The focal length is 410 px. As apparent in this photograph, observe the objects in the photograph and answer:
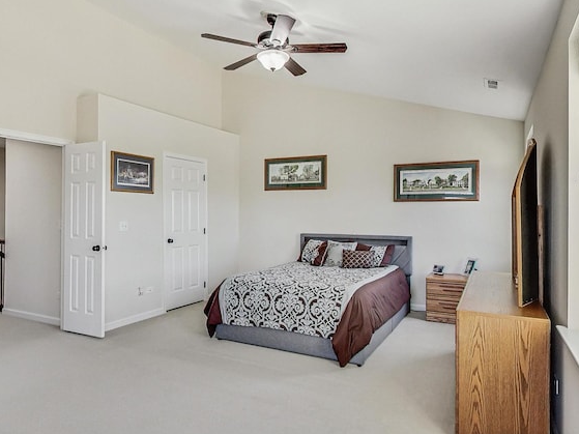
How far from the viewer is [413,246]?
5595mm

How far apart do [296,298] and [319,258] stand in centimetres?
177

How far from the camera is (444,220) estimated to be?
17.8ft

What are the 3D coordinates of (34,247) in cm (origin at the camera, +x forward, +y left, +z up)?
(522, 320, -38)

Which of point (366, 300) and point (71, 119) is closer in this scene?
point (366, 300)

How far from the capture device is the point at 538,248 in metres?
2.71

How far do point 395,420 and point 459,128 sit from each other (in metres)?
3.93

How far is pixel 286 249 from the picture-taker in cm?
647

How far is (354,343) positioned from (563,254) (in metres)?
1.84

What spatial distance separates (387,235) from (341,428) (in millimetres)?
3525

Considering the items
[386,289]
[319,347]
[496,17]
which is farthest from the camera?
[386,289]

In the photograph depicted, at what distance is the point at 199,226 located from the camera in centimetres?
607

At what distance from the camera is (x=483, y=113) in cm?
506

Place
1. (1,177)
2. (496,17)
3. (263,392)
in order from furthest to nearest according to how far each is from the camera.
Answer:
1. (1,177)
2. (263,392)
3. (496,17)

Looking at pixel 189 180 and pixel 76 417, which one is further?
pixel 189 180

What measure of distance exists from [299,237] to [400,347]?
268cm

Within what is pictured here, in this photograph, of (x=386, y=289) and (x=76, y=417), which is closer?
(x=76, y=417)

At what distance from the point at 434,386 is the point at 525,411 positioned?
949mm

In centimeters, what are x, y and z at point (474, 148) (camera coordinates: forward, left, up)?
(525, -236, 87)

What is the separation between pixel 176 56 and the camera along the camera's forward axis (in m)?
6.04

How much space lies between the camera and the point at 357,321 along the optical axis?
3.57m

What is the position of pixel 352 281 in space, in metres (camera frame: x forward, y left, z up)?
(4.22, -0.65, -0.66)

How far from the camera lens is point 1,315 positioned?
5379 mm
